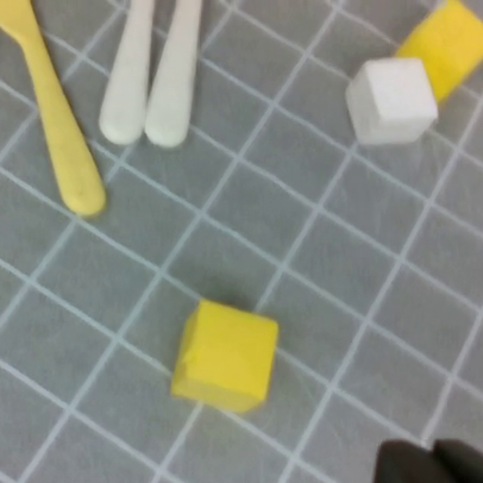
**Test: the yellow cube width greater than 2 cm?**
Yes.

